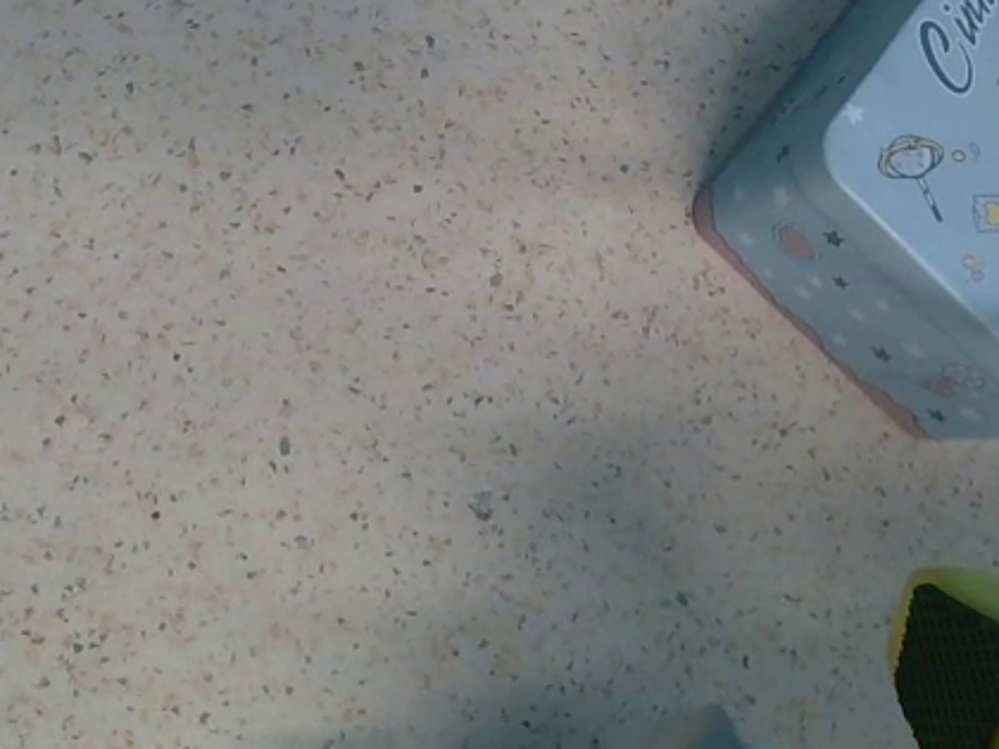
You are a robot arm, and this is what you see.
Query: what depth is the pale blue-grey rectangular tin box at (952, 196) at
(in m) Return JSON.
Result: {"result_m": 0.258}
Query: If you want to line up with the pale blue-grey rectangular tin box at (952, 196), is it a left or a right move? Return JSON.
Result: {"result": "right"}
